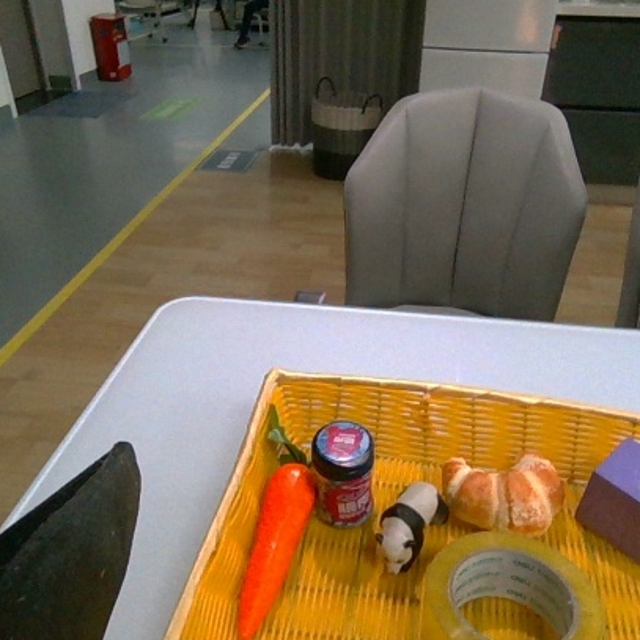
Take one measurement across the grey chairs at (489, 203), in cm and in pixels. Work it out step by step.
Real size ≈ 37.8 cm
Edges: (345, 191), (585, 211)
Apparent size = sqrt((585 - 345)^2 + (211 - 191)^2) = 241 px
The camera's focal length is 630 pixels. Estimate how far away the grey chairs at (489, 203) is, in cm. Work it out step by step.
Depth = focal length * real size / apparent size = 630 * 37.8 / 241 = 98.8 cm
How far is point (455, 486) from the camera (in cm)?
50.2
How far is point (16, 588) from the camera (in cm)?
6.8
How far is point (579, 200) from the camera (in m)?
0.970
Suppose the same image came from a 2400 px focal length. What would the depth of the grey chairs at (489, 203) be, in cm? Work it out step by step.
Depth = focal length * real size / apparent size = 2400 * 37.8 / 241 = 376.4 cm
